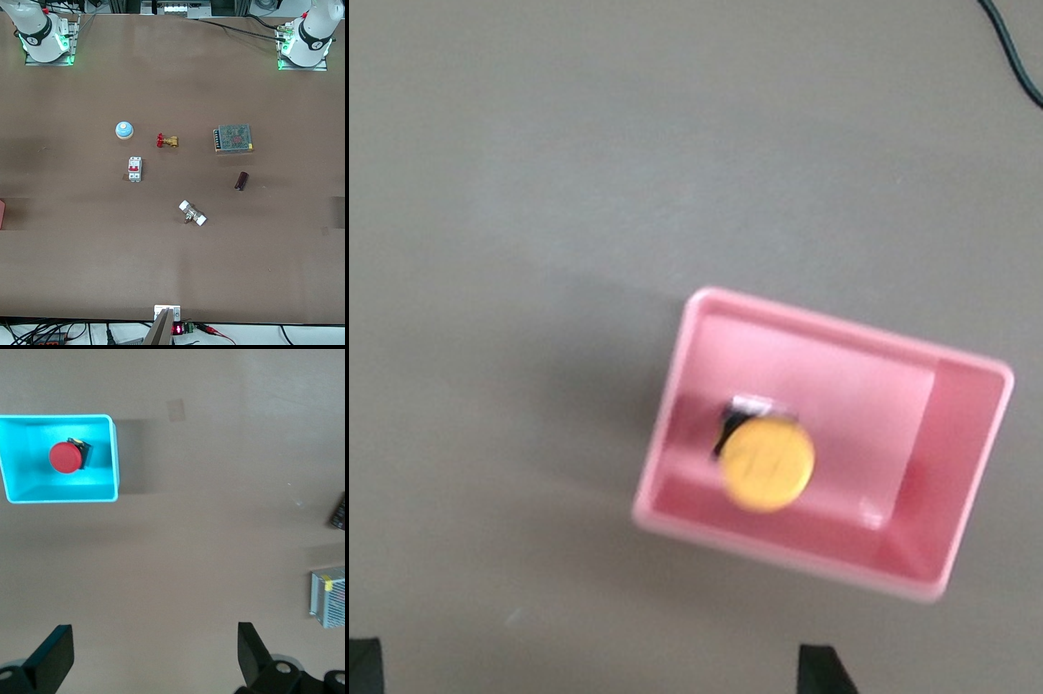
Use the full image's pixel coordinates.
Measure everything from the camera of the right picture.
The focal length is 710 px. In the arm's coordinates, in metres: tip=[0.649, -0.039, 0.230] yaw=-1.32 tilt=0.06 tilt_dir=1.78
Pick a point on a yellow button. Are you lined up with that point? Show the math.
Yellow button: pixel (762, 463)
Going straight down, the gripper lands at: (639, 497)
Gap right in the image ≈ 0.055 m
Gap up in the image ≈ 0.017 m
Image right, in the arm's axes = (cos(yaw), sin(yaw)) = (cos(-1.32), sin(-1.32)) = (0.248, -0.969)
Image up, in the arm's axes = (-sin(yaw), cos(yaw)) = (0.969, 0.248)
Move = gap right · image right + gap up · image up = 0.055 · (0.248, -0.969) + 0.017 · (0.969, 0.248) = (0.030, -0.049) m
New position = tip + move = (0.649, -0.039) + (0.030, -0.049) = (0.679, -0.088) m
Distance to move = √(0.030² + (-0.049)²) = 0.057 m
Lined up (within 0.02 m)? 0.057 ≥ 0.02, so no
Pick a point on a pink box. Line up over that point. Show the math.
Pink box: pixel (957, 458)
Going straight down, the gripper lands at: (639, 497)
Gap right in the image ≈ 0.151 m
Gap up in the image ≈ 0.012 m
Image right, in the arm's axes = (cos(yaw), sin(yaw)) = (cos(-1.32), sin(-1.32)) = (0.248, -0.969)
Image up, in the arm's axes = (-sin(yaw), cos(yaw)) = (0.969, 0.248)
Move = gap right · image right + gap up · image up = 0.151 · (0.248, -0.969) + 0.012 · (0.969, 0.248) = (0.049, -0.143) m
New position = tip + move = (0.649, -0.039) + (0.049, -0.143) = (0.698, -0.182) m
Distance to move = √(0.049² + (-0.143)²) = 0.151 m
Already lined up (within 0.02 m)? 0.151 ≥ 0.02, so no
